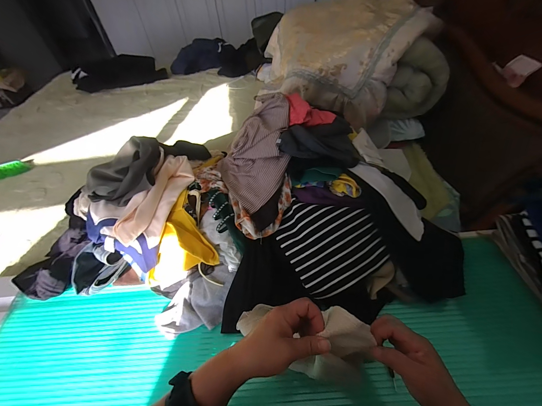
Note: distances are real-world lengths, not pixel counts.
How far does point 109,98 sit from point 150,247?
1318 millimetres

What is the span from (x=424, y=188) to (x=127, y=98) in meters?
1.526

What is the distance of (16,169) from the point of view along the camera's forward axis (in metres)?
0.981

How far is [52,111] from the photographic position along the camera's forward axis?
1295 mm

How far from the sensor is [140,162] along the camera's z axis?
21.61 inches

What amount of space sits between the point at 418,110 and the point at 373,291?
0.623 meters

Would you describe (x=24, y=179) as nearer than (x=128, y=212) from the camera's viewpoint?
No

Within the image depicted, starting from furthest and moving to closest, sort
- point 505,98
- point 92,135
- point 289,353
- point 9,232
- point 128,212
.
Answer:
point 92,135, point 9,232, point 505,98, point 128,212, point 289,353

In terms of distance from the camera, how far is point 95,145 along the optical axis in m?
1.144

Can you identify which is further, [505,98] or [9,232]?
[9,232]

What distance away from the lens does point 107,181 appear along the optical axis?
55.5 cm

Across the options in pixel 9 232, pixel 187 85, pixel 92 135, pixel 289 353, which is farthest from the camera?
pixel 187 85

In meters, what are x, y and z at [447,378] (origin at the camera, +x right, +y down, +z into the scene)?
(0.208, 0.208, 0.288)

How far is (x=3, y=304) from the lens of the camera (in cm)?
59.0

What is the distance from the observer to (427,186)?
2.544 feet

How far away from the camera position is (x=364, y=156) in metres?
0.555

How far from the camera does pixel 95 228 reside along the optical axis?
0.569m

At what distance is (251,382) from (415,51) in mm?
916

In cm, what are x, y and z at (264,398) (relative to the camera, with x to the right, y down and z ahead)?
(-1.3, 37.4, 46.5)

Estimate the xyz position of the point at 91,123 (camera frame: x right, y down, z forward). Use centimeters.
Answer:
(-92.2, -41.1, 125.4)

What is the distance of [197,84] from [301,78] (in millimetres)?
913

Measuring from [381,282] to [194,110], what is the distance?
3.802ft
